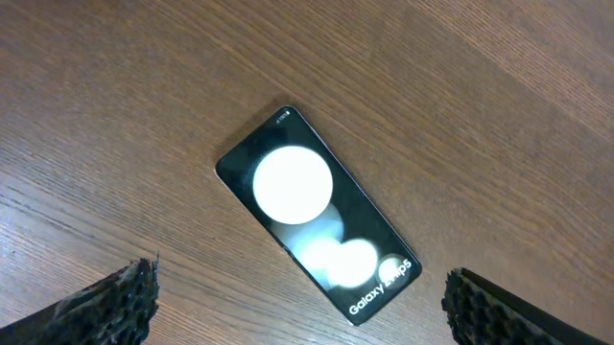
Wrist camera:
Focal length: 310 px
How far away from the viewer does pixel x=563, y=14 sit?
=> 249 mm
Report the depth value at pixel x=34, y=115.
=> 210 mm
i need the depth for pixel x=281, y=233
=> 227 mm
